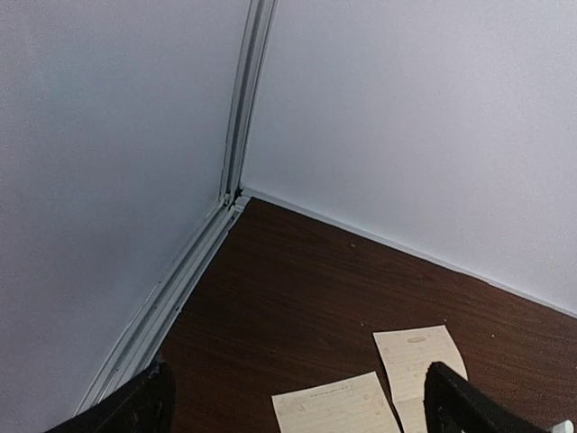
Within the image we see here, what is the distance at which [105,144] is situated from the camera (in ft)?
0.667

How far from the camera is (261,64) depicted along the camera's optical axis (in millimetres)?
436

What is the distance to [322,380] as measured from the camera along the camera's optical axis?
331 millimetres

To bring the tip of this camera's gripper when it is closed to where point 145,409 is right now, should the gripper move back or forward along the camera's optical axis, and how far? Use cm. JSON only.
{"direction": "back", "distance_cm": 2.1}

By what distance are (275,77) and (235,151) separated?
14.7 cm

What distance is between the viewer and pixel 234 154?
0.521 metres

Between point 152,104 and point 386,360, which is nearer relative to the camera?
point 152,104

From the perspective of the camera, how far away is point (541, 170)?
1.340 feet

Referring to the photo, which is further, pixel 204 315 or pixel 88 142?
pixel 204 315

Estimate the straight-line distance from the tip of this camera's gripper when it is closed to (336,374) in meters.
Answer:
0.284

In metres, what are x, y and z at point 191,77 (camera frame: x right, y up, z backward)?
(-0.115, 0.163, -0.294)

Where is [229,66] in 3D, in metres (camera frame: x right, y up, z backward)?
(-0.094, 0.223, -0.380)

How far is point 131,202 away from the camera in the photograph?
0.883 feet

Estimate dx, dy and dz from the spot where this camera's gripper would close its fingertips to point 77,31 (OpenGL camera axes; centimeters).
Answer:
(-13.5, 17.2, -3.3)

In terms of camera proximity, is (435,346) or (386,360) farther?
(435,346)

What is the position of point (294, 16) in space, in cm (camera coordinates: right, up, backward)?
(-0.3, 31.2, -38.2)

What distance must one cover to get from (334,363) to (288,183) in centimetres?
33.3

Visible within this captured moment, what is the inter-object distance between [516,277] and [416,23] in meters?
0.552

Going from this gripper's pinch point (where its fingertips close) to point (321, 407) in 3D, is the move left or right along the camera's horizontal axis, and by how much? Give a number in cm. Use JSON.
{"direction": "right", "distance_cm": 2.8}

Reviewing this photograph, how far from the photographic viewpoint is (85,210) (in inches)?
7.96

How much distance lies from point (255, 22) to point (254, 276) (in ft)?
1.219

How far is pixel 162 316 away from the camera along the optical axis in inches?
13.51

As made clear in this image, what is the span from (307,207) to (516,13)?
495mm

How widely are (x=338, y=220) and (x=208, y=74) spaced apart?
348 mm

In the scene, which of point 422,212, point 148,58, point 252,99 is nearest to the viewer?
point 148,58

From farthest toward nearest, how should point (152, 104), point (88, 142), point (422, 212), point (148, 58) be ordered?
1. point (422, 212)
2. point (152, 104)
3. point (148, 58)
4. point (88, 142)

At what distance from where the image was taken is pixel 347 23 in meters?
0.372
